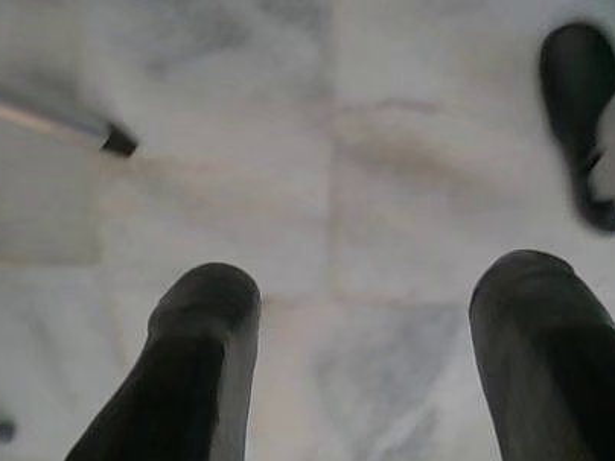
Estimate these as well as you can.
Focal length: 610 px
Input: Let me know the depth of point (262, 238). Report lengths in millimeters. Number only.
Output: 632
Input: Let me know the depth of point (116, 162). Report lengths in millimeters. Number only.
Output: 641
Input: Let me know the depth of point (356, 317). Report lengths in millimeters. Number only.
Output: 639
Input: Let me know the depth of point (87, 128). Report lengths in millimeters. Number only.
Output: 600
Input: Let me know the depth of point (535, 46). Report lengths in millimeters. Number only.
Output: 532
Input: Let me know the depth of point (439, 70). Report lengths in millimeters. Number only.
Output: 554
